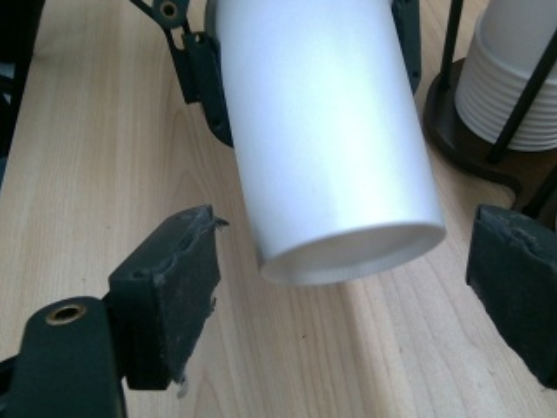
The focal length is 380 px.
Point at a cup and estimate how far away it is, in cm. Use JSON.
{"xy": [336, 157], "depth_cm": 9.9}
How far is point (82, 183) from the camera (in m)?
0.250
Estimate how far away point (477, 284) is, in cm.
9.6
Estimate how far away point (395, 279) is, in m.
0.197
